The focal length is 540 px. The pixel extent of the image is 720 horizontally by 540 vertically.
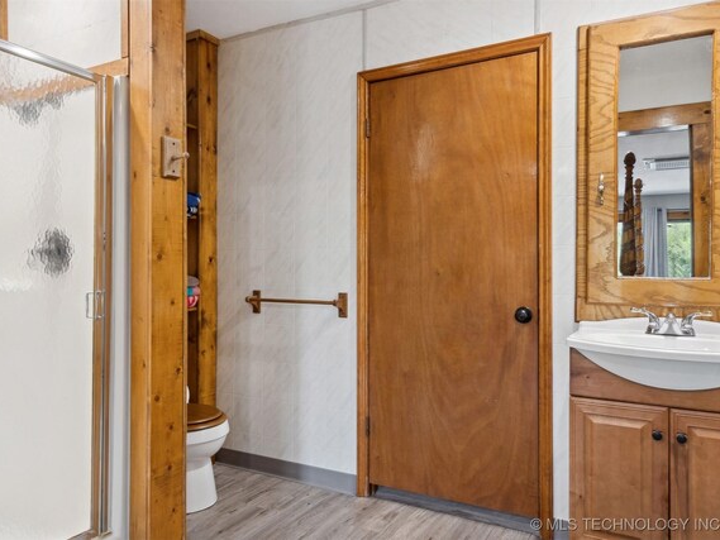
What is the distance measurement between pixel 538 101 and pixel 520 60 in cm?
20

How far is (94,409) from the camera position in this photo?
65.4 inches

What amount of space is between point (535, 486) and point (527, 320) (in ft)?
2.21

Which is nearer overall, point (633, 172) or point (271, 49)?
point (633, 172)

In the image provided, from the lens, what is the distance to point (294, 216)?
2.79 meters

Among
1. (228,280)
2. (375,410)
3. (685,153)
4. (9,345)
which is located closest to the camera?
(9,345)

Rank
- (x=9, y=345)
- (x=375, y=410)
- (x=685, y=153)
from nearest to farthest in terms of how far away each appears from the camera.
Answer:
(x=9, y=345) < (x=685, y=153) < (x=375, y=410)

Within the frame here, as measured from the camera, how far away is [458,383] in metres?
2.36

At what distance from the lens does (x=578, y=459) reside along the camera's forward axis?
5.99 ft

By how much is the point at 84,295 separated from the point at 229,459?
167 centimetres

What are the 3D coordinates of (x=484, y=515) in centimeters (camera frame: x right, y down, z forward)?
(54, 106, 233)

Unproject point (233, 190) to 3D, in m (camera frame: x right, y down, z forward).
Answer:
(-0.71, -0.44, 3.00)

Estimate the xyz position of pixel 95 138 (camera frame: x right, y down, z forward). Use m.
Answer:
(-0.81, -0.40, 1.65)

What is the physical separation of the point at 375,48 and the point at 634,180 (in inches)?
51.4

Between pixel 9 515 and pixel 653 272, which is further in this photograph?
pixel 653 272

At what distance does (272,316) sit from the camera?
285 cm

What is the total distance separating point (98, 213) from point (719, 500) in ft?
6.82

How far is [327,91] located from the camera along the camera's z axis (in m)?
2.68

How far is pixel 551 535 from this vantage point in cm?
213

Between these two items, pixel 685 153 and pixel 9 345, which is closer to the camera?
pixel 9 345

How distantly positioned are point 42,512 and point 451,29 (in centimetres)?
235

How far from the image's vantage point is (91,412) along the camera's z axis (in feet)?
5.43

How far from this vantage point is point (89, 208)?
1.64m
